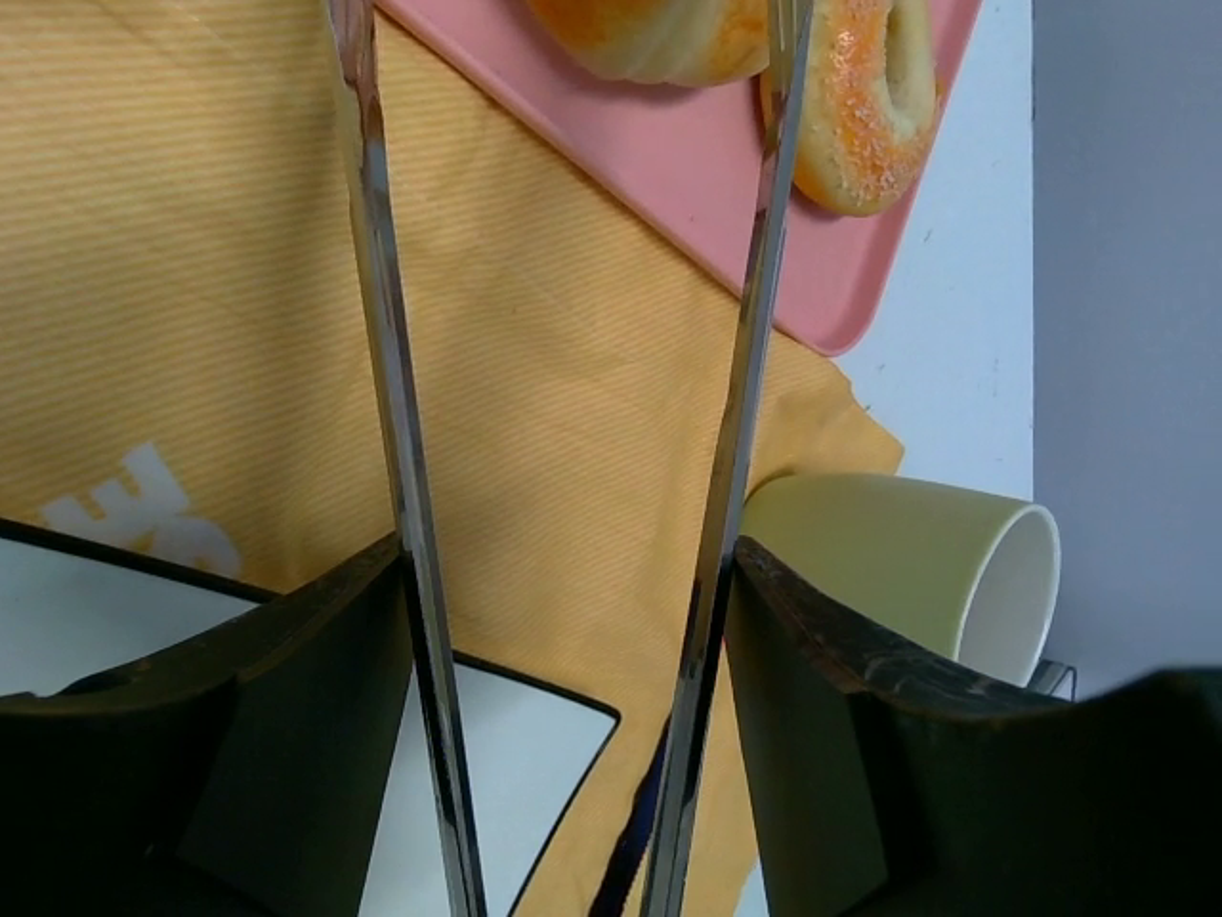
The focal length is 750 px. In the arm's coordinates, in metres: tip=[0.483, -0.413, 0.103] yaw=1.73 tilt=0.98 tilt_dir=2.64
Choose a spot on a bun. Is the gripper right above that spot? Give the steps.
Bun: pixel (648, 35)
Spot straight below the gripper: (396, 492)
Gap right in the image ≈ 0.054 m
Gap up in the image ≈ 0.118 m
Image right, in the arm's axes = (cos(yaw), sin(yaw)) = (cos(1.73), sin(1.73)) = (-0.159, 0.987)
Image up, in the arm's axes = (-sin(yaw), cos(yaw)) = (-0.987, -0.159)
Move = gap right * image right + gap up * image up = 0.054 * (-0.159, 0.987) + 0.118 * (-0.987, -0.159) = (-0.125, 0.035) m
New position = tip + move = (0.483, -0.413) + (-0.125, 0.035) = (0.358, -0.378) m
Length of the move = sqrt((-0.125)^2 + 0.035^2) = 0.130 m
Lined up (within 0.02 m)? 0.130 >= 0.02, so no
